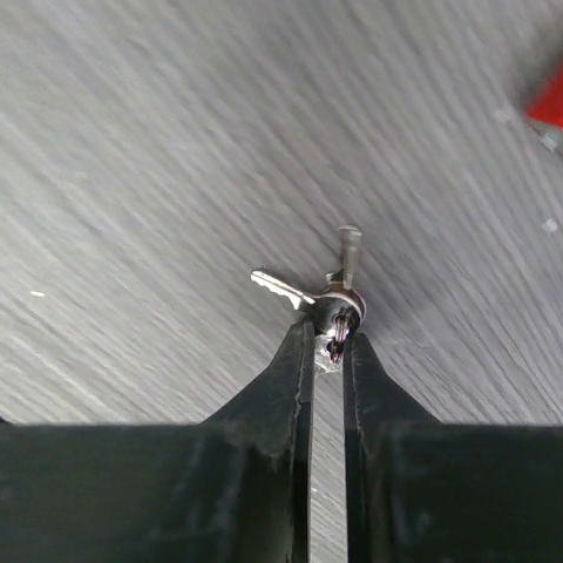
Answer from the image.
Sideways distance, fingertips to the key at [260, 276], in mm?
The lateral offset of the key at [260, 276] from the gripper fingertips is 19 millimeters left.
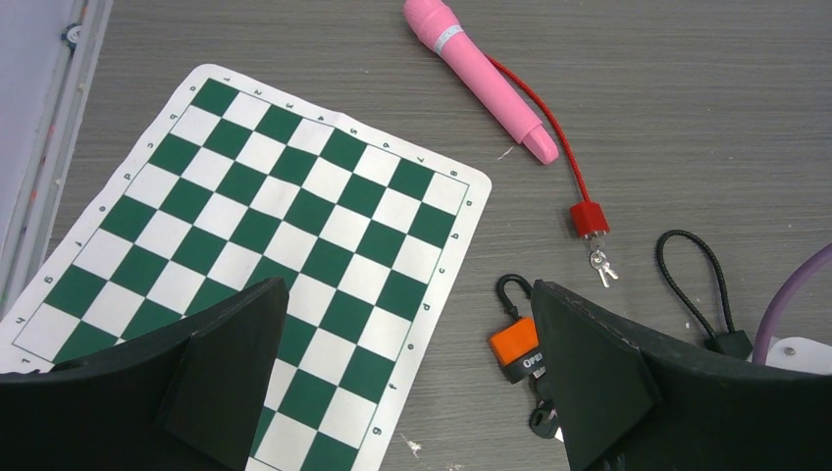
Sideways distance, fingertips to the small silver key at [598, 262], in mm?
The lateral offset of the small silver key at [598, 262] from the gripper fingertips is 181 millimeters right.
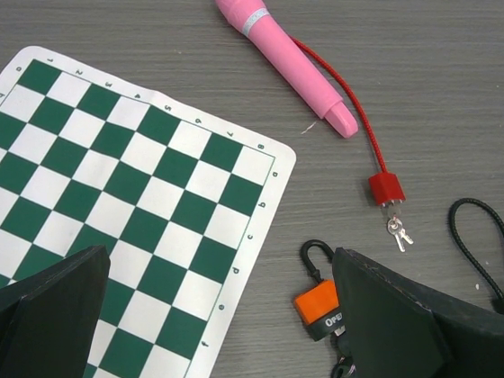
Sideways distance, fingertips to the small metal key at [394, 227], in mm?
The lateral offset of the small metal key at [394, 227] from the gripper fingertips is 179 millimeters right.
